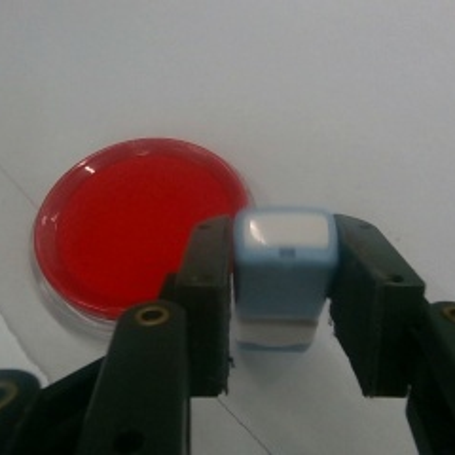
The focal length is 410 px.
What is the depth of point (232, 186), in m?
0.151
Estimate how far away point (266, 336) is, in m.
0.119
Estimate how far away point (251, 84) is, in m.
0.208
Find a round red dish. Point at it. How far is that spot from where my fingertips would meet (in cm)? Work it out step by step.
Where the fingertips would meet: at (276, 251), depth ≈ 11.2 cm
Round red dish: at (126, 205), depth ≈ 15.1 cm
Forward = object depth - fingertip depth = 15.1 - 11.2 = 3.9 cm
Right of the fingertips ≈ -5.2 cm
Down from the fingertips ≈ -1.4 cm
Straight-line distance = sqrt(forward^2 + right^2 + down^2) = sqrt(3.9^2 + (-5.2)^2 + (-1.4)^2) = 6.6 cm
